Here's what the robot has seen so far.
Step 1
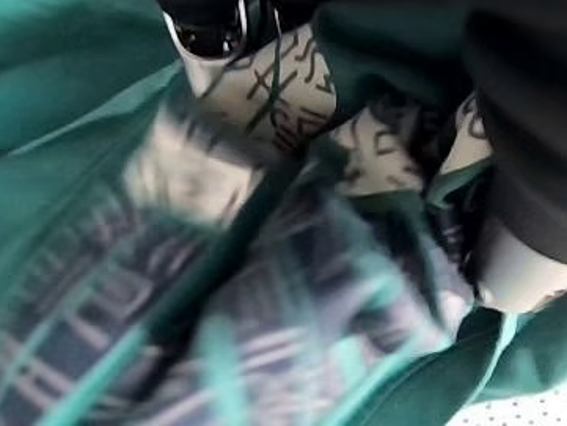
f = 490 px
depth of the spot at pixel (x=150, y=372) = 7cm
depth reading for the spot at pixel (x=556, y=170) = 6cm
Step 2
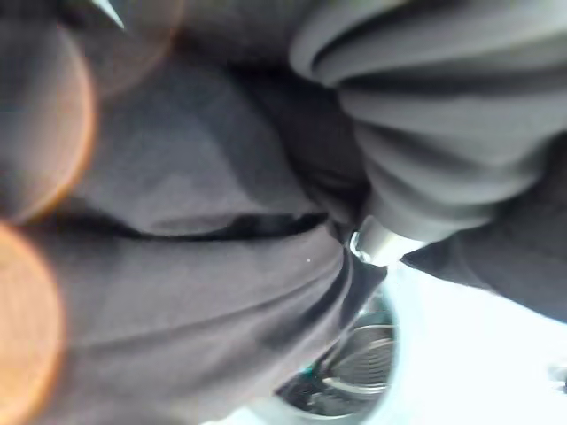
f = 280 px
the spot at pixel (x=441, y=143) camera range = 4cm
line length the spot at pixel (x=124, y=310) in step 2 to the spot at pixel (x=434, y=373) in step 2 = 33cm
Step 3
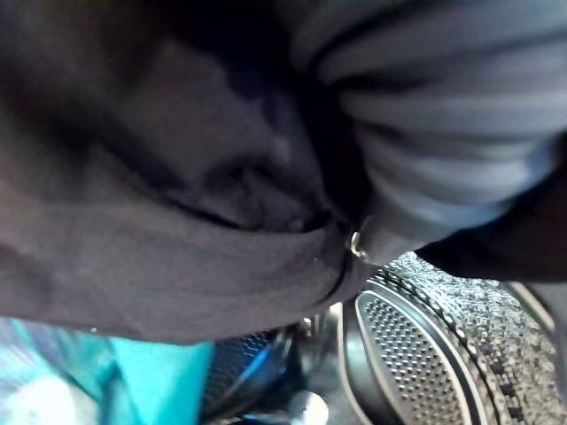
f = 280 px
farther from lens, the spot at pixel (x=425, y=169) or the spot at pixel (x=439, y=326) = The spot at pixel (x=439, y=326)
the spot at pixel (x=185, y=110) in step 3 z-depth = 8cm
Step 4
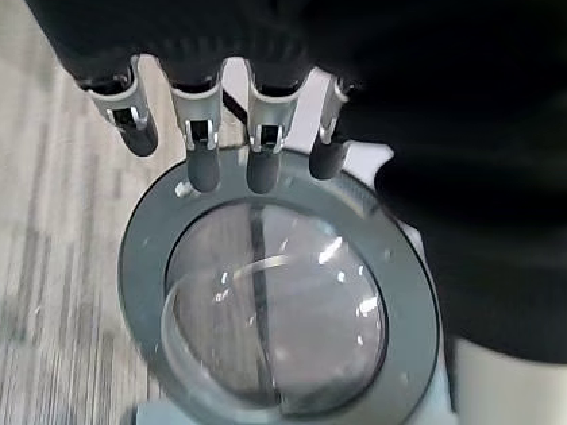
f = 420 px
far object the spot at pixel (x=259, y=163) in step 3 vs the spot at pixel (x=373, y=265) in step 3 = The spot at pixel (x=373, y=265) in step 3
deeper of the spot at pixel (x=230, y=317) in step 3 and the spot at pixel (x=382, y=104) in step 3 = The spot at pixel (x=230, y=317) in step 3
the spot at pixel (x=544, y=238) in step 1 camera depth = 7cm
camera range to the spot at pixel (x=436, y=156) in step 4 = 6cm
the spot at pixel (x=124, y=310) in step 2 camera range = 5cm
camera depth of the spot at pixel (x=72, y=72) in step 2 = 6cm
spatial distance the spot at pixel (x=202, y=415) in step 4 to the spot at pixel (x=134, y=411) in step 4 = 25cm
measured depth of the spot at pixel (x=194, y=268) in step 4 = 48cm
